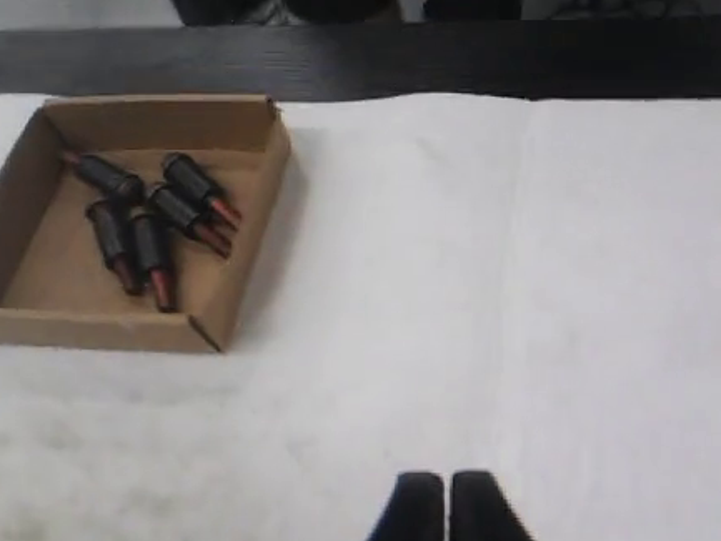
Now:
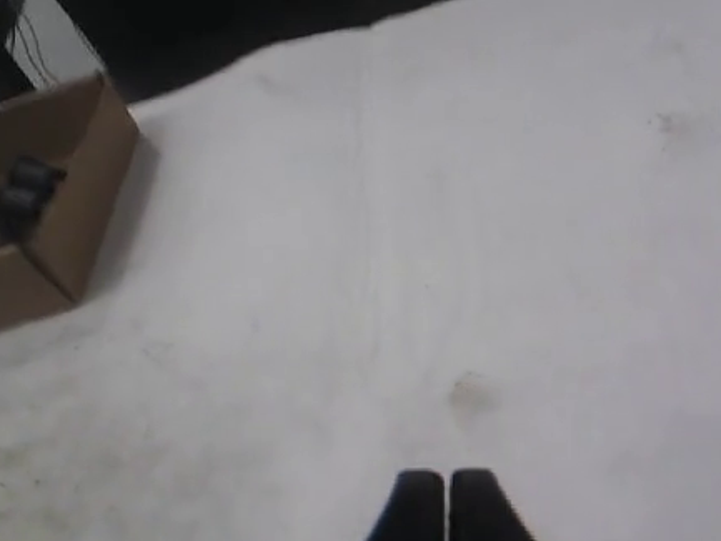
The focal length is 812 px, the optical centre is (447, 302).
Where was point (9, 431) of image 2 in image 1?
[161, 476]
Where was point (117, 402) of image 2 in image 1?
[256, 484]
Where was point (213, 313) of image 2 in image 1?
[346, 419]
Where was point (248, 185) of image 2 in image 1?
[391, 269]
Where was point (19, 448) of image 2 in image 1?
[170, 498]
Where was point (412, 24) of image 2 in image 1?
[575, 116]
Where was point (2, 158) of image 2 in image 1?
[154, 118]
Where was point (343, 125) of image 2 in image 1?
[488, 231]
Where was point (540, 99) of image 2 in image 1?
[675, 287]
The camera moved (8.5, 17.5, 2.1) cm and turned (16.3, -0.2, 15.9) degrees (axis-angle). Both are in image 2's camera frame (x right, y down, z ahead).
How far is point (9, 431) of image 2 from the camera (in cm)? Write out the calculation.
Match in image 1: (161, 476)
Lens distortion: small
Corrected for the turn = (161, 476) rotated by (-16.3, 0.2, -15.9) degrees = (229, 823)
Shift in y = 823 - 431 = 392 px
Pixels from centre = 823 - 302 = 521 px
Depth = (focal length · move down - pixels from centre · move ahead) / shift = (812 · 17.5 - 521 · 2.1) / 392 = (14210 - 1094.1) / 392 = 13115.9 / 392 = 33.5 cm
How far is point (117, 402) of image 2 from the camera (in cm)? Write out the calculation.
Match in image 1: (256, 484)
Lens distortion: small
Corrected for the turn = (256, 484) rotated by (-16.3, 0.2, -15.9) degrees = (334, 801)
Shift in y = 801 - 402 = 399 px
Pixels from centre = 801 - 302 = 499 px
Depth = (focal length · move down - pixels from centre · move ahead) / shift = (812 · 17.5 - 499 · 2.1) / 399 = (14210 - 1047.9) / 399 = 13162.1 / 399 = 33.0 cm
